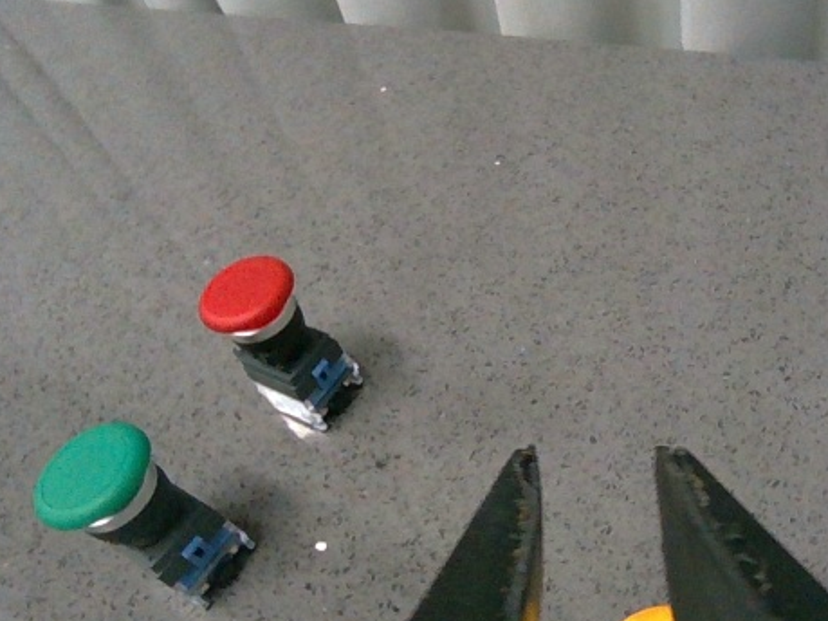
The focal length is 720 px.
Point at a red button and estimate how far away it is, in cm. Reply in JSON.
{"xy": [244, 298], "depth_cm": 27.9}
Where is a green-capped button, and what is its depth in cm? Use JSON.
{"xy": [91, 479], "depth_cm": 23.2}
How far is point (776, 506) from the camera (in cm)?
26.5
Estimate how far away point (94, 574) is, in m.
0.298
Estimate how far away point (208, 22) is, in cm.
65.7
